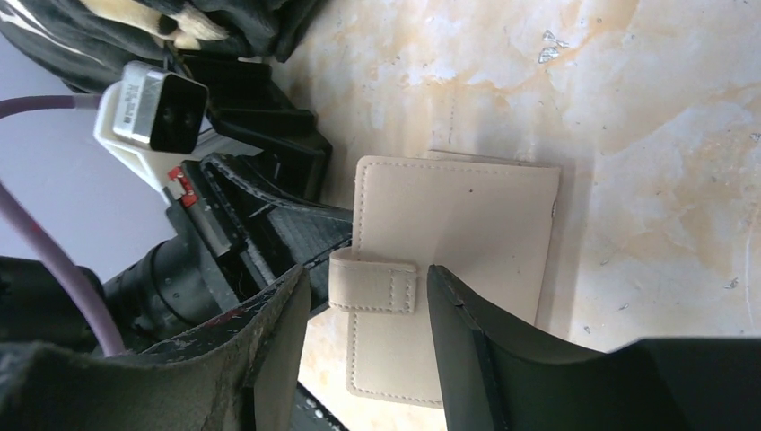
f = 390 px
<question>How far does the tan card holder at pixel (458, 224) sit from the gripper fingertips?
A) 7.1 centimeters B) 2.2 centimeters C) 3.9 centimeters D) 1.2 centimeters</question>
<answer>C</answer>
